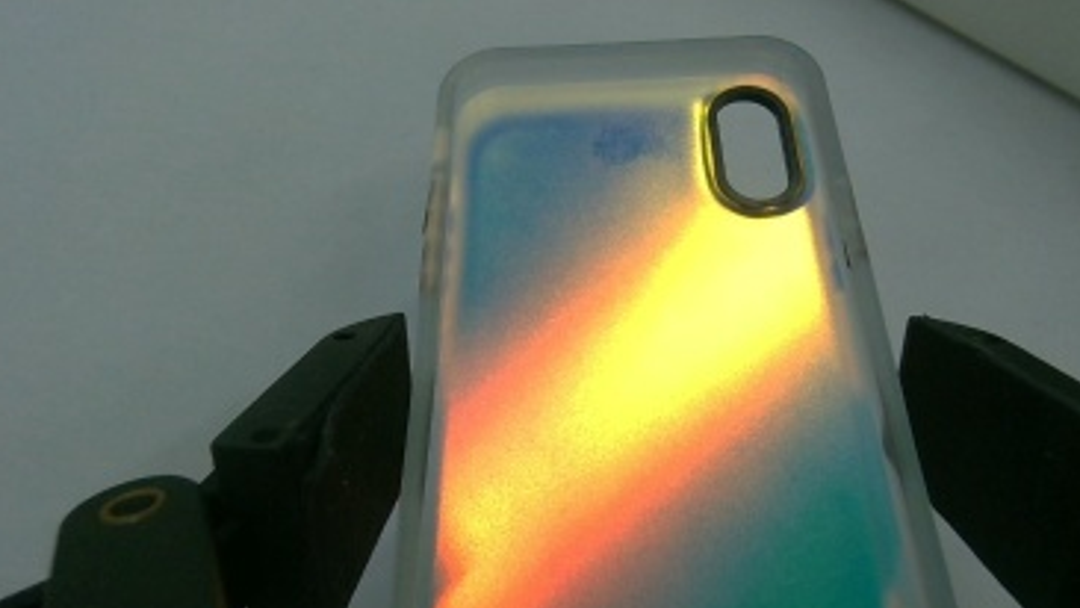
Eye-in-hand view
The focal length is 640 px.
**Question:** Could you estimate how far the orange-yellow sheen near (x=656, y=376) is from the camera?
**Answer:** 9 cm

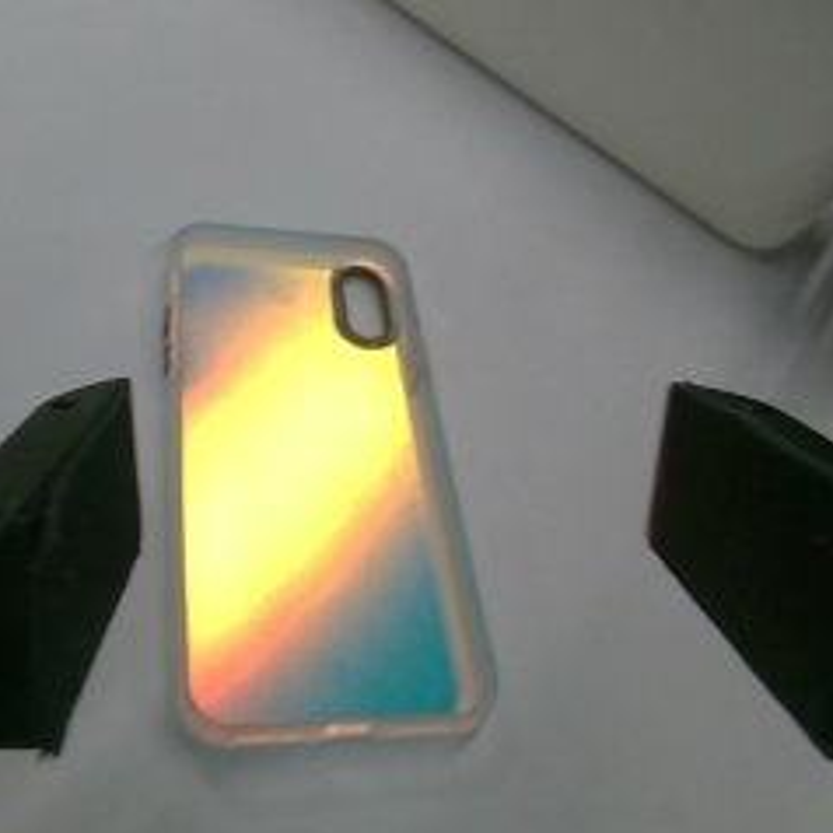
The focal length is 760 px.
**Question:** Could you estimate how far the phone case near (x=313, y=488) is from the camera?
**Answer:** 20 cm

